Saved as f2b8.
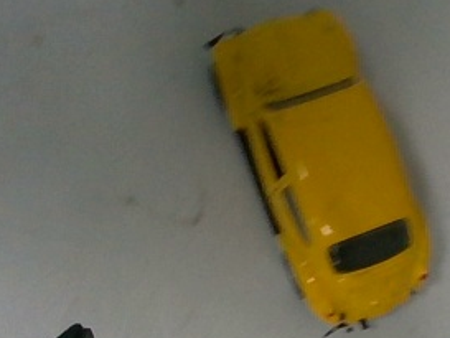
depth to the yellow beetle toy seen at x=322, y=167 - 19.2 cm
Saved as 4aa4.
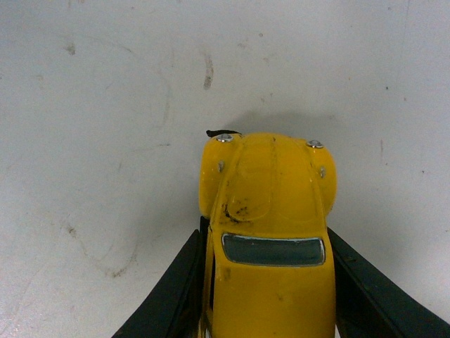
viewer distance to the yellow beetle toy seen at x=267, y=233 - 8.3 cm
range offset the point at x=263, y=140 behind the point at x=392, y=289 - 2.4 cm
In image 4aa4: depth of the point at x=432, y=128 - 13.2 cm
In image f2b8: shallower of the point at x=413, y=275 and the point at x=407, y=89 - the point at x=413, y=275
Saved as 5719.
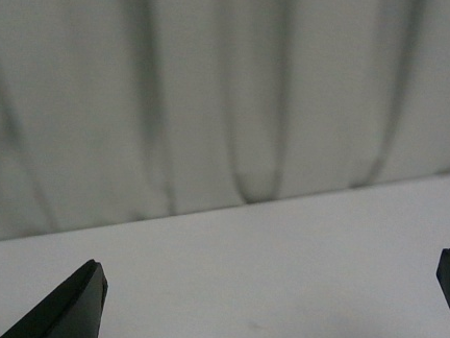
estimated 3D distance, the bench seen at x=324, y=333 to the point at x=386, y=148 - 22.5 cm
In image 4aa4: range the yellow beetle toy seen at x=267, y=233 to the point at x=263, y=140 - 3.0 cm
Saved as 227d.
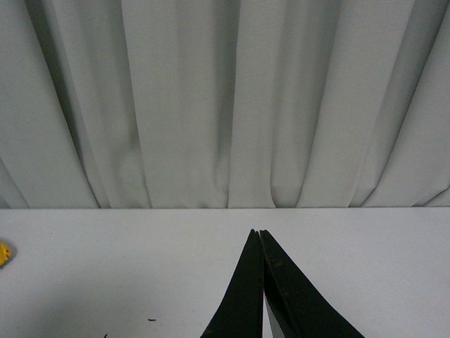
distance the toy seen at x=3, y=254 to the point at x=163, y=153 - 27.8 cm
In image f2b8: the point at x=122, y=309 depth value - 21.4 cm
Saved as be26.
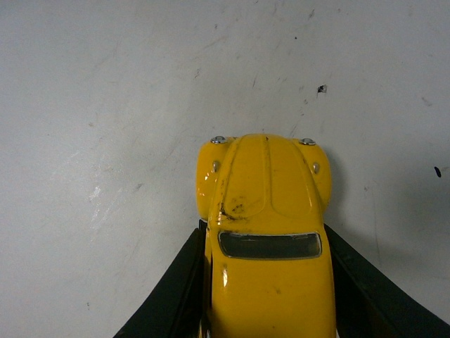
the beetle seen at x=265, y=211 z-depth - 8.4 cm
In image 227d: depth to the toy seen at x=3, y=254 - 41.0 cm
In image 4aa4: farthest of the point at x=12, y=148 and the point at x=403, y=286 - the point at x=403, y=286
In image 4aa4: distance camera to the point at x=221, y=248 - 7.8 cm
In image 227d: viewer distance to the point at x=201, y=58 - 34.6 cm
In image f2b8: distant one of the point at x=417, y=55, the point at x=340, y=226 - the point at x=417, y=55
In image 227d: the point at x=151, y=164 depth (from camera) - 44.6 cm
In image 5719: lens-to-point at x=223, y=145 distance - 43.0 cm
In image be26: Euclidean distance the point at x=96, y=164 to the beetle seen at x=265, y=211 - 7.5 cm
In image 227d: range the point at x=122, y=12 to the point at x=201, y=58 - 10.0 cm
